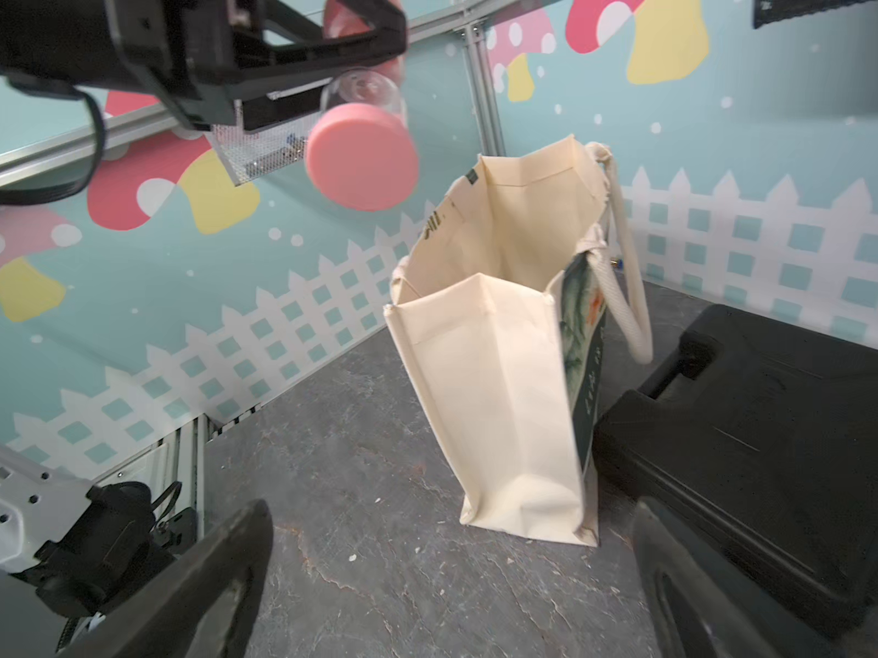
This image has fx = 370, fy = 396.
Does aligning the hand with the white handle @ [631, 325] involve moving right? Yes
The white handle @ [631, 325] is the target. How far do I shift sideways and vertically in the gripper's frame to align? Right: 5.0 in, down: 1.4 in
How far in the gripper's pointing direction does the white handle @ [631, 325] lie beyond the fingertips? Around 7.0 in
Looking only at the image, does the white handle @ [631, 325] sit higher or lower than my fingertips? Higher
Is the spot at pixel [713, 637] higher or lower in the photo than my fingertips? Lower
